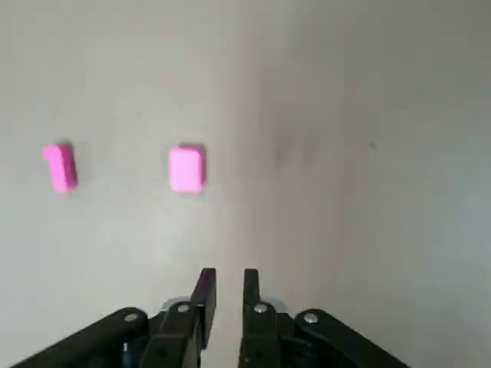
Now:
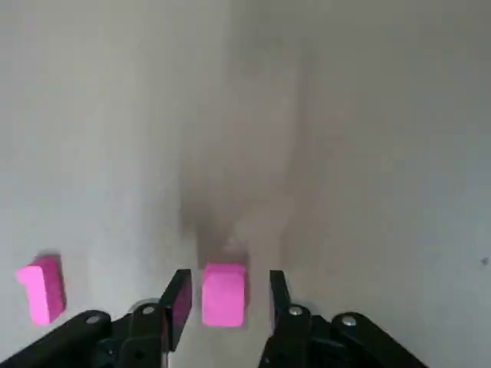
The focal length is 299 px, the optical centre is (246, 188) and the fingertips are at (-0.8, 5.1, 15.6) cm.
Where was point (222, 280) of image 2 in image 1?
[183, 159]
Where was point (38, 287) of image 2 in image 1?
[58, 164]
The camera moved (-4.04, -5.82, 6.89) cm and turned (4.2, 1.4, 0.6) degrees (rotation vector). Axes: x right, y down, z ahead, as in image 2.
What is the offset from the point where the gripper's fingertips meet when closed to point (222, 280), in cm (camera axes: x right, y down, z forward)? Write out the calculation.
Match in image 1: (183, 159)
Lens distortion: small
Corrected for the turn = (183, 159) rotated by (-4.2, -1.4, -0.6) degrees = (175, 182)
Shift in y = 182 - 280 = -98 px
Pixels from centre = 182 - 188 = -6 px
Depth = (focal length * move down - pixels from centre * move ahead) / shift = (299 * (-5.82) - (-6) * 6.89) / (-98) = (-1740.18 - (-41.34)) / (-98) = -1698.84 / (-98) = 17.3 cm
Right of the camera = (x - centre x) * depth / focal length = (222 - 246) * 17.3 / 299 = -1.4 cm
Down from the camera = (y - centre y) * depth / focal length = (280 - 188) * 17.3 / 299 = 5.3 cm
From the fingertips = (right, down, depth) - fingertips = (-1.4, 5.3, 17.3) - (-0.8, 5.1, 15.6) = (-0.6, 0.2, 1.7) cm
Is that point where the fingertips would close? no
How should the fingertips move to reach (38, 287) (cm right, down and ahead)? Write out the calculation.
Match in image 1: (58, 164)
Lens distortion: small
Corrected for the turn = (58, 164) rotated by (-4.2, -1.4, -0.6) degrees = (48, 188)
Shift in y = 188 - 287 = -99 px
Pixels from centre = 188 - 188 = 0 px
Depth = (focal length * move down - pixels from centre * move ahead) / shift = (299 * (-5.82) - 0 * 6.89) / (-99) = (-1740.18 - 0) / (-99) = -1740.18 / (-99) = 17.6 cm
Right of the camera ~ -12.4 cm
Down from the camera ~ 6.0 cm
From the fingertips = (right, down, depth) - fingertips = (-12.4, 6.0, 17.6) - (-0.8, 5.1, 15.6) = (-11.6, 0.9, 2.0) cm
Is that point where the fingertips would close? no
